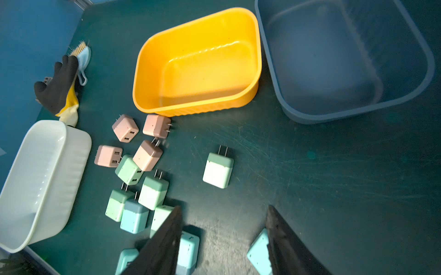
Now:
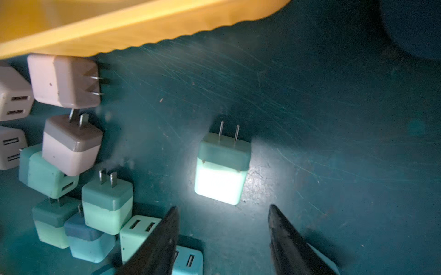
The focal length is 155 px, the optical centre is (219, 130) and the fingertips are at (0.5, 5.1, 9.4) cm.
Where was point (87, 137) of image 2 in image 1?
[157, 150]
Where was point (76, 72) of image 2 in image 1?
[164, 121]
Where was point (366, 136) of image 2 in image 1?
[289, 158]
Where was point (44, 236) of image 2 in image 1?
[109, 211]
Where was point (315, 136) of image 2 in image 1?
[265, 157]
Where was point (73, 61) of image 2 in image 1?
[164, 117]
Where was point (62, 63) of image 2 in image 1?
[161, 117]
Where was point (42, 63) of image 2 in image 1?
[153, 117]
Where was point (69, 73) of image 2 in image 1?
[161, 121]
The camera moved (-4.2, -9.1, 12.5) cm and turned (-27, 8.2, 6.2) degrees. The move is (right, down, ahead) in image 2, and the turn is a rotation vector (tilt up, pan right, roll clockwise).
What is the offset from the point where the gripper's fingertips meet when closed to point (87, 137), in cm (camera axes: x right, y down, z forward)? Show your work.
Match in image 1: (157, 150)
Lens distortion: small
Corrected for the turn = (157, 150) rotated by (27, -8.2, -6.2) degrees = (124, 82)
Parallax in y = 82 − 137 = -55 px
Pixels from centre = 82 − 130 = -48 px
Depth = (focal length × move down − pixels from centre × move ahead) ÷ parallax = (155 × (-9.1) − (-48) × 12.5) ÷ (-55) = (-1410.5 − (-600)) ÷ (-55) = -810.5 ÷ (-55) = 14.7 cm
Right of the camera = (x − centre x) × depth ÷ focal length = (87 − 219) × 14.7 ÷ 155 = -12.5 cm
Down from the camera = (y − centre y) × depth ÷ focal length = (137 − 130) × 14.7 ÷ 155 = 0.7 cm
From the fingertips = (right, down, depth) − fingertips = (-12.5, 0.7, 14.7) − (0.5, 5.1, 9.4) = (-13.0, -4.4, 5.3) cm
Is that point where the fingertips would close? no
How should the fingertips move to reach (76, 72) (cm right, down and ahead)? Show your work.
Match in image 1: (164, 121)
Lens distortion: small
Corrected for the turn = (164, 121) rotated by (27, -8.2, -6.2) degrees = (121, 45)
Parallax in x = 121 − 76 = 45 px
Pixels from centre = 121 − 219 = -98 px
Depth = (focal length × move right − pixels from centre × move ahead) ÷ parallax = (155 × (-4.2) − (-98) × 12.5) ÷ 45 = (-651 − (-1225)) ÷ 45 = 574 ÷ 45 = 12.8 cm
Right of the camera ≈ -11.9 cm
Down from the camera ≈ -4.6 cm
From the fingertips = (right, down, depth) − fingertips = (-11.9, -4.6, 12.8) − (0.5, 5.1, 9.4) = (-12.4, -9.7, 3.4) cm
Is that point where the fingertips would close? no
